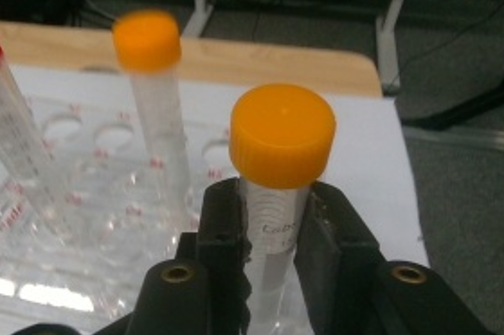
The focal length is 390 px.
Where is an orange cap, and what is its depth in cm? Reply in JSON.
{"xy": [283, 117], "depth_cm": 6.3}
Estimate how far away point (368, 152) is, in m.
0.260
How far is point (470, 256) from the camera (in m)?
0.936
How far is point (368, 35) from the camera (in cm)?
156.3
